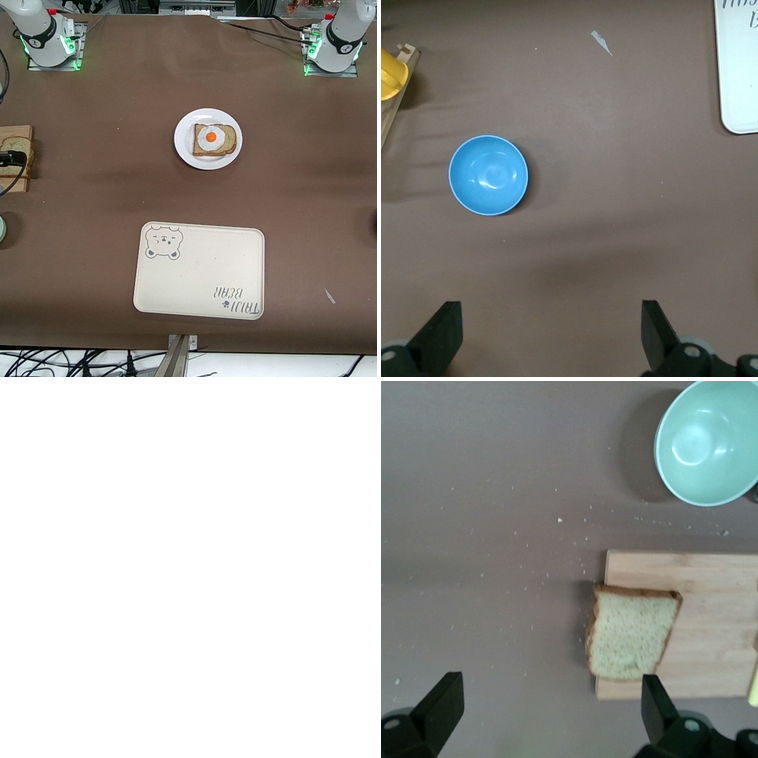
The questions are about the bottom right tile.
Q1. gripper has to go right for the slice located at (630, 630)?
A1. Yep.

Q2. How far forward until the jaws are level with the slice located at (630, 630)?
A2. Approximately 230 mm.

